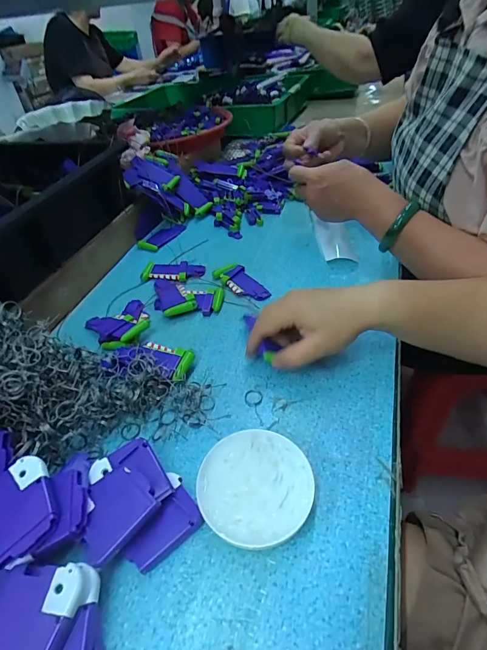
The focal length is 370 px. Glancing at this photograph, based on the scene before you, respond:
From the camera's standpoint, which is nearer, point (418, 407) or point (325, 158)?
point (325, 158)

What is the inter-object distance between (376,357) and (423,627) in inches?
9.40

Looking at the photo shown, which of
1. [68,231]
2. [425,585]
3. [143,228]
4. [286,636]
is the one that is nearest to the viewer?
[286,636]

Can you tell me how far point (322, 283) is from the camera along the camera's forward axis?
1.684ft

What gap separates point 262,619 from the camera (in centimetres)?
24.7

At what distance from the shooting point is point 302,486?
297 mm

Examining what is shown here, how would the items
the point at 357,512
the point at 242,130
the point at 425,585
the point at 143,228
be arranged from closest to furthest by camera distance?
the point at 357,512
the point at 425,585
the point at 143,228
the point at 242,130

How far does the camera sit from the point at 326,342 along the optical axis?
35.5 centimetres

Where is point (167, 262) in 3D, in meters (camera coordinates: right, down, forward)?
(-0.119, -0.097, 0.578)

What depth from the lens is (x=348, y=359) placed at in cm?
40.6

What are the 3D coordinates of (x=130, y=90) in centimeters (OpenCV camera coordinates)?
(-58.8, -122.0, 191.8)

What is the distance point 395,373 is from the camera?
39.0 centimetres

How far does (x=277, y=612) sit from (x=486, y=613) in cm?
20.0

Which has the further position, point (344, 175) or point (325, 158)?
point (325, 158)

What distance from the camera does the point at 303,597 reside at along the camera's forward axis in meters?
0.254

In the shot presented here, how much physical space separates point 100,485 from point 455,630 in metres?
0.323

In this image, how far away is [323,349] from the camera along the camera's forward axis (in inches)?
14.04

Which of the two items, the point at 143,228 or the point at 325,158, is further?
the point at 143,228

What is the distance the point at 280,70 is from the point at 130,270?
3.822ft

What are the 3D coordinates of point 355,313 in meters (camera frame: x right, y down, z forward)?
(0.107, -0.011, 0.353)

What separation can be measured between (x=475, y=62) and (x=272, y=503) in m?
0.495

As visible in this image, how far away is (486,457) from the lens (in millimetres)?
883

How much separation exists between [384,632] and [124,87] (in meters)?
2.320
